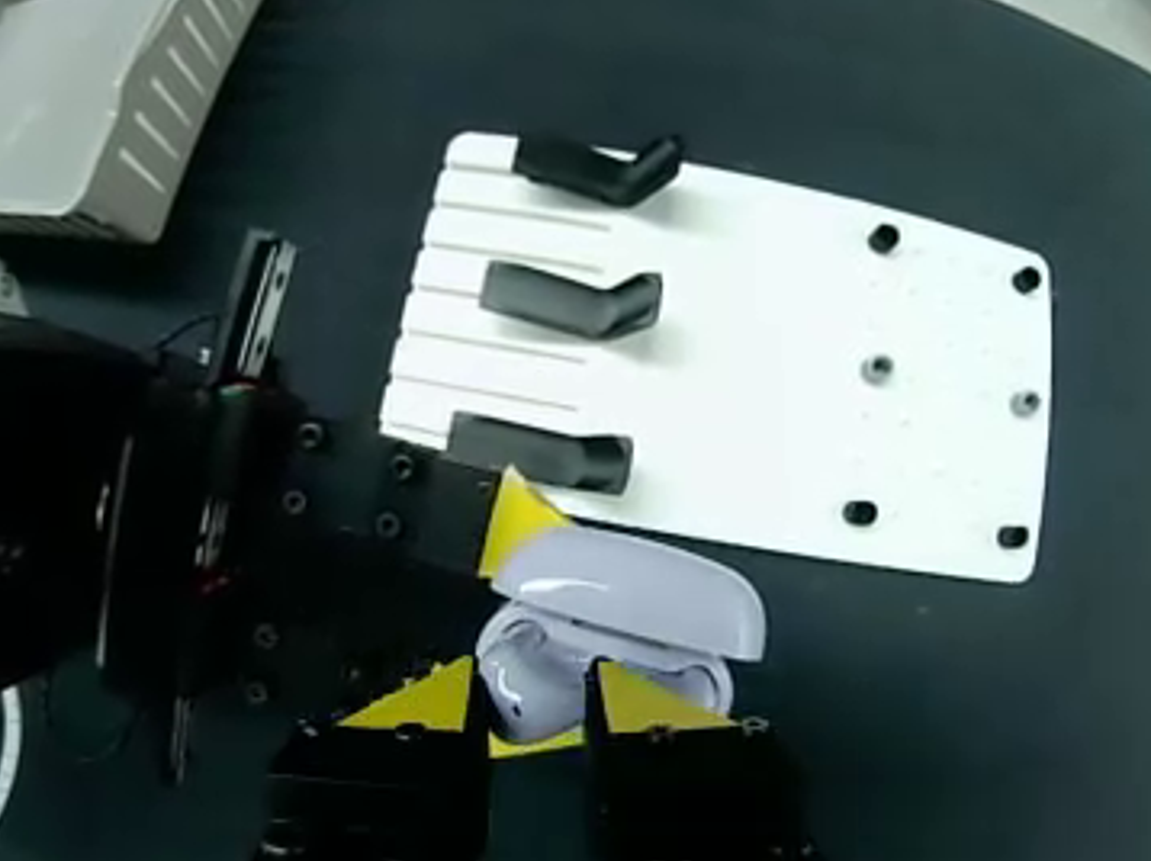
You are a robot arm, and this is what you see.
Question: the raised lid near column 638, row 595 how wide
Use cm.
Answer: Somewhere near 1.6cm.

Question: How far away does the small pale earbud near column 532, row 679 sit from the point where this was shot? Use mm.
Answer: Around 109mm.

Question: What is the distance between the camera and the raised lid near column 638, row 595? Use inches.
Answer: 4.2in, roughly.

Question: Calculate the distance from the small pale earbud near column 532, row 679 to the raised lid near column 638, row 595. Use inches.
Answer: Best guess: 0.9in.

